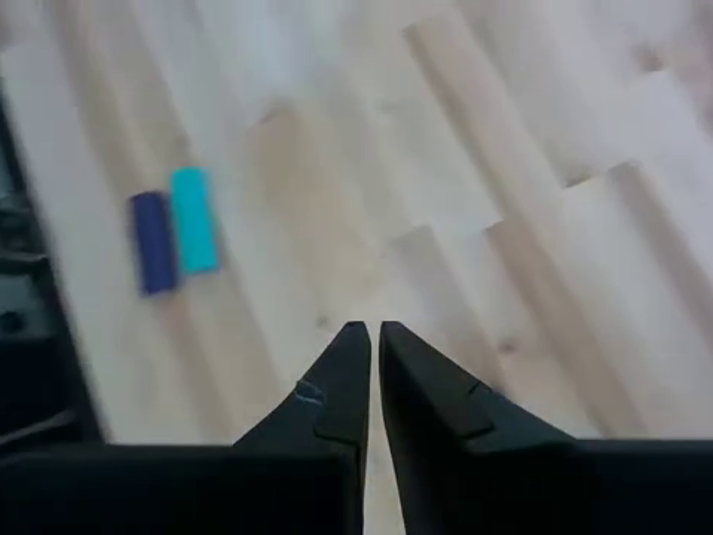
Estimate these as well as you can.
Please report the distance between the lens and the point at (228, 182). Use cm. That's 35.4 centimetres.
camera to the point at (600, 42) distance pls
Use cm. I'd estimate 31.9 centimetres.
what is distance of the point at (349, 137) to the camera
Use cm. 34.1 centimetres, roughly.
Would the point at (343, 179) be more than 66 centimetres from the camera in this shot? No.
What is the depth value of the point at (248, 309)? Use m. That's 0.339 metres.
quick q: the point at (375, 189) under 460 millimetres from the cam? Yes.
